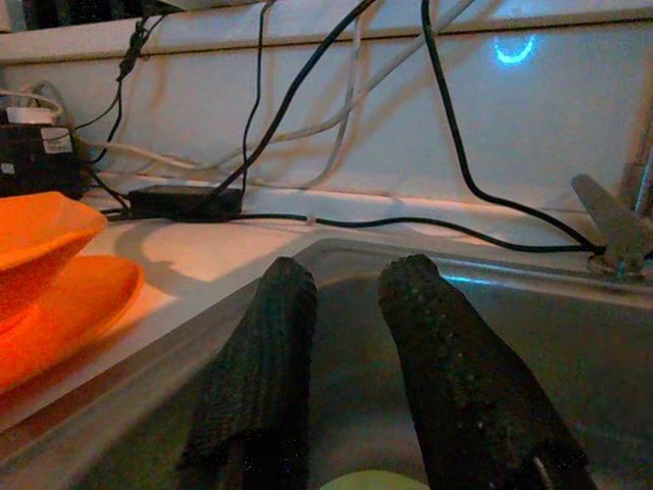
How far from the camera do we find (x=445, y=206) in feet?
1.366

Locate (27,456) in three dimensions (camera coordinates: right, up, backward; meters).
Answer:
(-0.114, -0.082, -0.155)

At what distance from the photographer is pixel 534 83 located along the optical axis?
0.352 m

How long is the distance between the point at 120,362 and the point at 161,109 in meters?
0.411

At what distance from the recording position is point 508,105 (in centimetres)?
36.4

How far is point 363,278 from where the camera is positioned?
13.57 inches

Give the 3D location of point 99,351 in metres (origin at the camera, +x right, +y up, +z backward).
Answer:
(-0.127, -0.061, -0.226)

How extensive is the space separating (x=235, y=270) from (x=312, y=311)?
263 millimetres

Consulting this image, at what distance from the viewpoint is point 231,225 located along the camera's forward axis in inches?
18.54

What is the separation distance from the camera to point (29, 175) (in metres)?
0.537

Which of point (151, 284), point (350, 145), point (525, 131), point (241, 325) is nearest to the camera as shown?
point (241, 325)

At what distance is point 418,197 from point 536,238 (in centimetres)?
12.0

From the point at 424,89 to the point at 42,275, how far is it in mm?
340

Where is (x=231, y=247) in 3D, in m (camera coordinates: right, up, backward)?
(-0.093, -0.006, -0.397)

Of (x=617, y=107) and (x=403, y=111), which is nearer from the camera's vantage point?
(x=617, y=107)

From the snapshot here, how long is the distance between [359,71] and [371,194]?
128 mm

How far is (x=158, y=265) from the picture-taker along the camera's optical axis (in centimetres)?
35.0

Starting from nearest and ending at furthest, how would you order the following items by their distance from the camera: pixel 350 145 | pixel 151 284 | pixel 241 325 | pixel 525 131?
pixel 241 325
pixel 151 284
pixel 525 131
pixel 350 145

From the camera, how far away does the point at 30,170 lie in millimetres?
538

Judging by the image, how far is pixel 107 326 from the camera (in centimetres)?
23.1

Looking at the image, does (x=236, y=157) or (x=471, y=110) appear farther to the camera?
(x=236, y=157)

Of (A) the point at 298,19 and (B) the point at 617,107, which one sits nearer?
(B) the point at 617,107

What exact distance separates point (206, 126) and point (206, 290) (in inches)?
10.82
